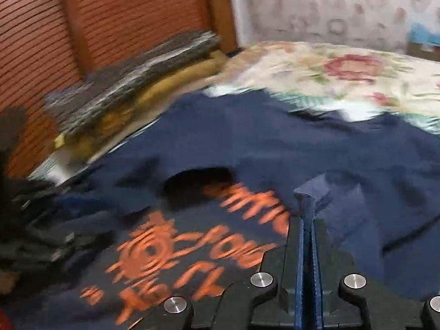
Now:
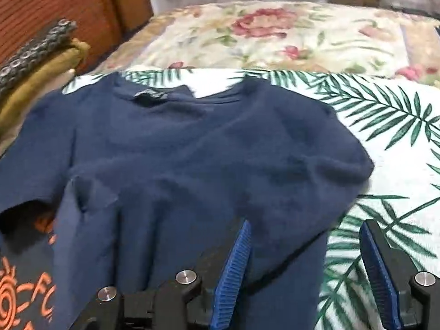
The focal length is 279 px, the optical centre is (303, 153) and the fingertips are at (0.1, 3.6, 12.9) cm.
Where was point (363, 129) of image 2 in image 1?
out of view
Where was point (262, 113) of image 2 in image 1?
[401, 138]
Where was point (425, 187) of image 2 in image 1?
out of view
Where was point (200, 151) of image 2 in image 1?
[359, 157]
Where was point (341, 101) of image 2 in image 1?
out of view
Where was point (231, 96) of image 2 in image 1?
[375, 124]
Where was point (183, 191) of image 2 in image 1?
[358, 180]
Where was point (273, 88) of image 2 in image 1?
[406, 123]
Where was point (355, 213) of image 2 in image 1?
out of view
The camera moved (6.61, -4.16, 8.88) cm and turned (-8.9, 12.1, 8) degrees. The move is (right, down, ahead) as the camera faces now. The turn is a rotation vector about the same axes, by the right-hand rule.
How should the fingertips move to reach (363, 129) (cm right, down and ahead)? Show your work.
Match in image 1: out of view, so can't triangulate
Estimated depth ≈ 19.5 cm
Right of the camera = (x - centre x) × depth / focal length = (363 - 303) × 19.5 / 279 = 4.2 cm
Down from the camera = (y - centre y) × depth / focal length = (129 - 153) × 19.5 / 279 = -1.7 cm
Offset = (right, down, depth) - fingertips = (4.2, -1.7, 19.5) - (0.1, 3.6, 12.9) = (4.1, -5.3, 6.6) cm
Between the fingers? no
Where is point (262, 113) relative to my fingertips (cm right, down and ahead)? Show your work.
Match in image 1: (401, 138)
Lens distortion: too large to triangulate
Estimated depth ≈ 19.4 cm
Right of the camera = (x - centre x) × depth / focal length = (262 - 303) × 19.4 / 279 = -2.9 cm
Down from the camera = (y - centre y) × depth / focal length = (113 - 153) × 19.4 / 279 = -2.8 cm
Offset = (right, down, depth) - fingertips = (-2.9, -2.8, 19.4) - (0.1, 3.6, 12.9) = (-3.0, -6.4, 6.5) cm
Between the fingers? no
